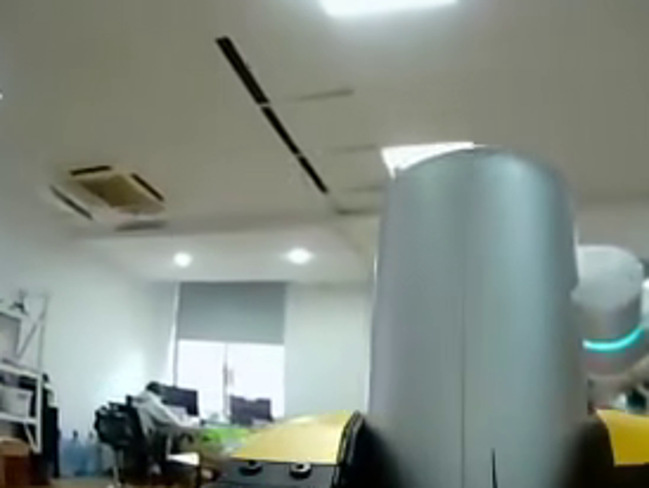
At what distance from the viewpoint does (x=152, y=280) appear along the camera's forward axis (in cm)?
592.8

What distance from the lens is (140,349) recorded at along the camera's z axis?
5558 mm

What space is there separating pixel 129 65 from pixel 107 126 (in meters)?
0.72

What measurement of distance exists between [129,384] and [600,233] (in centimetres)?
519.1

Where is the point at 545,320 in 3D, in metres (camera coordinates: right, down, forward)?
(0.041, 0.015, 0.087)

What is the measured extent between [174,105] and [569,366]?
3.13m

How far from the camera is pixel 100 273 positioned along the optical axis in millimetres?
5178

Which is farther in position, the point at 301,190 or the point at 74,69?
the point at 301,190

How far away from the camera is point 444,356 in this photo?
89 mm

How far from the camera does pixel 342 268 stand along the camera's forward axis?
5.27m

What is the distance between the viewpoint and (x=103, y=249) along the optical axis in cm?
518.3

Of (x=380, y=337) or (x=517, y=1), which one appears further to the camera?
(x=517, y=1)

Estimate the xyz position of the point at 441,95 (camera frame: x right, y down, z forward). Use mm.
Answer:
(636, -831, 2670)

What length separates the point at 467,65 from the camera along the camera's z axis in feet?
7.84

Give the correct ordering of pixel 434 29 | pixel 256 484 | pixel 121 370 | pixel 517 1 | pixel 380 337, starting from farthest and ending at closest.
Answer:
1. pixel 121 370
2. pixel 434 29
3. pixel 517 1
4. pixel 380 337
5. pixel 256 484

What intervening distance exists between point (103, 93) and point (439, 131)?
7.059 feet

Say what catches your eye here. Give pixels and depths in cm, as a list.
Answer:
- probe [474, 422]: 8.3 cm

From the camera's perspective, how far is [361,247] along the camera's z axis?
15.660 ft
